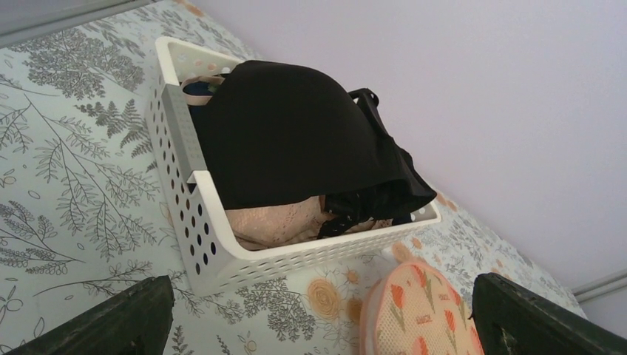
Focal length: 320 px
please estimate depth for the basket at (x=225, y=268)
Answer in a sentence.
The z-distance from the camera to the basket at (x=225, y=268) is 195mm.
lateral offset of the basket at (x=225, y=268) from the gripper fingers? Answer in a sentence.
With respect to the gripper tips, the lateral displacement of the basket at (x=225, y=268) is 58mm to the left.
Does the hand's line of travel pass the black padded garment at (x=296, y=144) at a distance of 30mm or less? Reply YES or NO.
YES.
Please estimate how far the black padded garment at (x=296, y=144) lies ahead of the gripper tips along its pointing axis. Answer in a sentence.
Along the tool axis, the black padded garment at (x=296, y=144) sits beyond the tool tip by 157mm.
